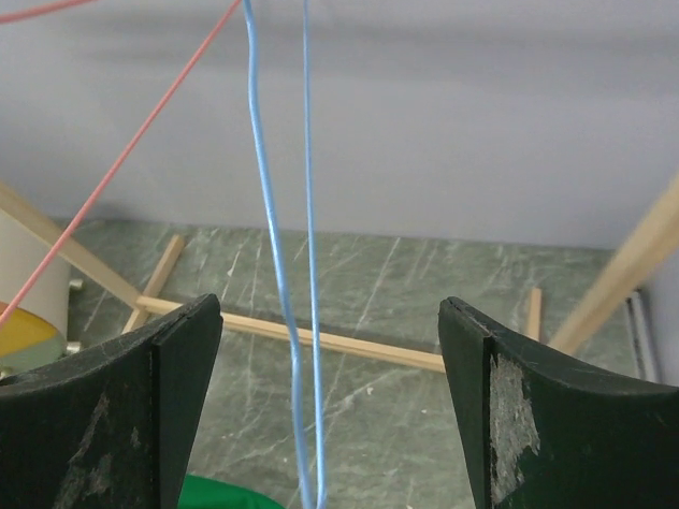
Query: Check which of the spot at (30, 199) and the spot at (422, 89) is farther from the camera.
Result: the spot at (30, 199)
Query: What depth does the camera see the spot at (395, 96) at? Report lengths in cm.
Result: 46.6 cm
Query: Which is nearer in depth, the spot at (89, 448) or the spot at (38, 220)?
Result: the spot at (89, 448)
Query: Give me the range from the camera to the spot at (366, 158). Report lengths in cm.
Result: 56.0 cm
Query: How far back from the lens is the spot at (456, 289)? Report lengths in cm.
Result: 63.6 cm
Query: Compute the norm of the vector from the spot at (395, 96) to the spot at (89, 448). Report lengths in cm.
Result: 45.8 cm
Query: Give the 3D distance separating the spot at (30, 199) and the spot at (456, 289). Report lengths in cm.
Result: 81.9 cm
